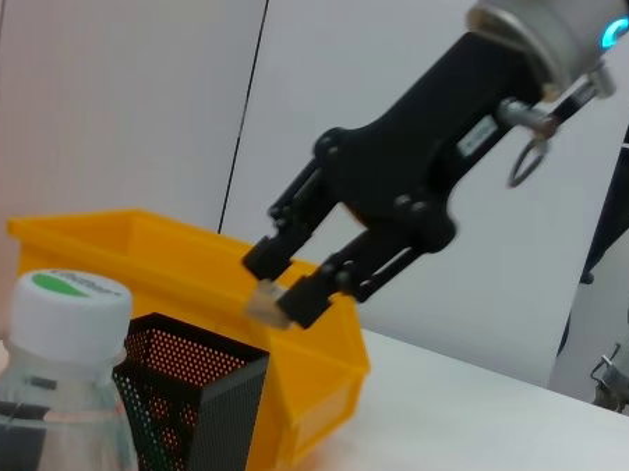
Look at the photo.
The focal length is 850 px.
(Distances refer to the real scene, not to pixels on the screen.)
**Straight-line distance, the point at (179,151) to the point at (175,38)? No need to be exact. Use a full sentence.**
The real-world distance between the point at (179,151) and the point at (175,38) is approximately 0.12 meters.

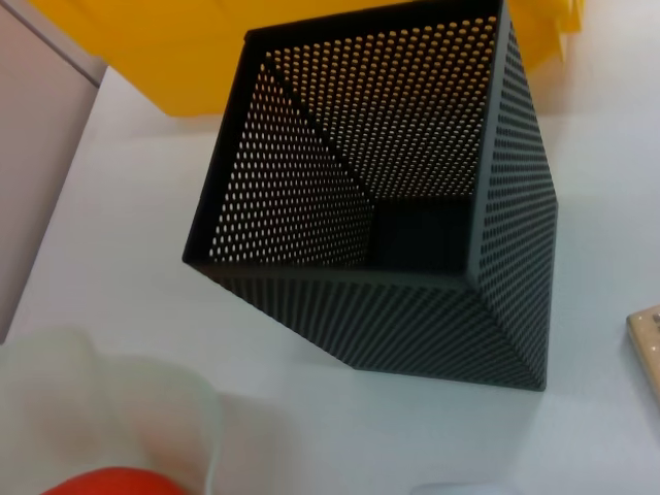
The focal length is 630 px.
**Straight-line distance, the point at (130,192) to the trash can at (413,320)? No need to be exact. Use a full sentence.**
The real-world distance between the point at (130,192) and the trash can at (413,320) is approximately 0.22 meters.

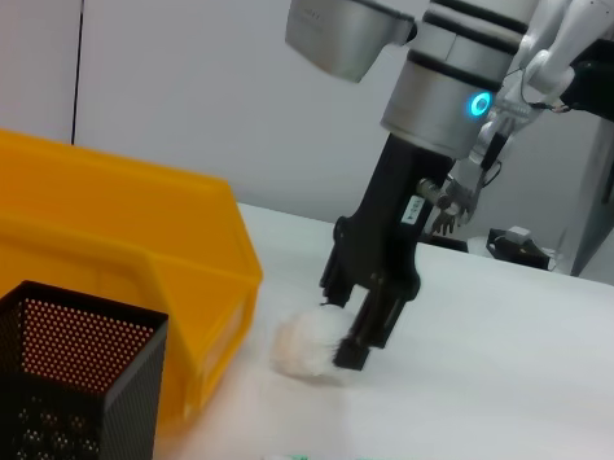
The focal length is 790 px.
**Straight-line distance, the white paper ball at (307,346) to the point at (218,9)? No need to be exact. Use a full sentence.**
The real-world distance between the white paper ball at (307,346) and the point at (218,9) is approximately 0.42 meters.

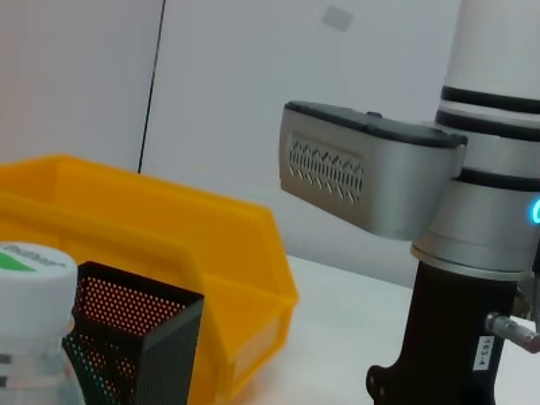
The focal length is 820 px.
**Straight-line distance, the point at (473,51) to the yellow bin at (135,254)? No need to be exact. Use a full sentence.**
The real-world distance between the point at (473,51) and the yellow bin at (135,254) is approximately 0.22 meters.

